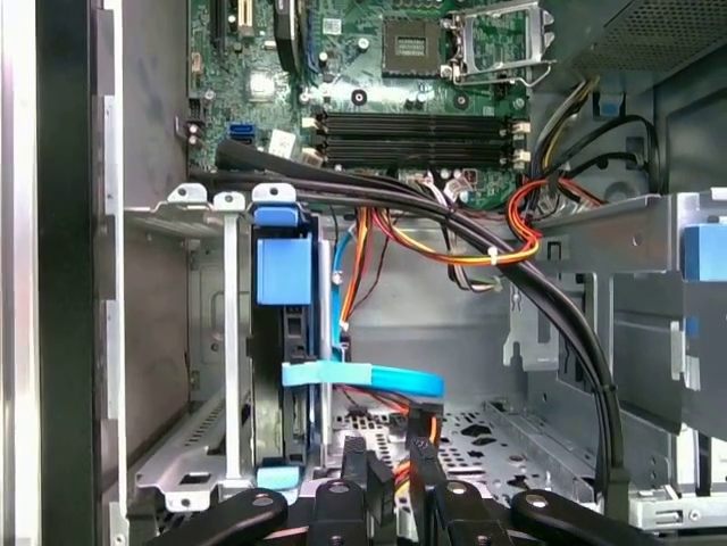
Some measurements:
<question>At what distance from the camera does the surface at x=470, y=249 appear?</question>
<answer>About 0.279 m</answer>
<question>Looking at this photo, what's the depth of the surface at x=492, y=523?</question>
<answer>About 0.094 m</answer>
<question>Who is nearer to the camera, the surface at x=663, y=109 or the surface at x=576, y=274?</question>
<answer>The surface at x=576, y=274</answer>
